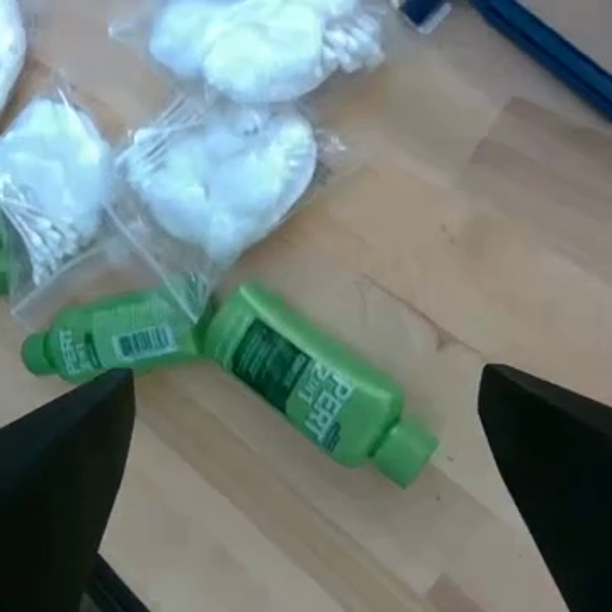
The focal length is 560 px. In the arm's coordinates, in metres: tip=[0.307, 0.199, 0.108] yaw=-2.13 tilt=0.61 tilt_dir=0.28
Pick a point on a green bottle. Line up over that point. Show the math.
Green bottle: at (313, 395)
Spot straight below the gripper: (435, 363)
Offset right in the image ≈ -0.039 m
Offset up in the image ≈ -0.011 m
Image right, in the arm's axes = (cos(yaw), sin(yaw)) = (cos(-2.13), sin(-2.13)) = (-0.531, -0.848)
Image up, in the arm's axes = (-sin(yaw), cos(yaw)) = (0.848, -0.531)
Move = offset right * image right + offset up * image up = -0.039 * (-0.531, -0.848) + (-0.011) * (0.848, -0.531) = (0.011, 0.039) m
Target = tip + move = (0.307, 0.199) + (0.011, 0.039) = (0.318, 0.238) m
Distance to move = sqrt(0.011^2 + 0.039^2) = 0.041 m
Already lined up (within 0.02 m)? 0.041 >= 0.02, so no
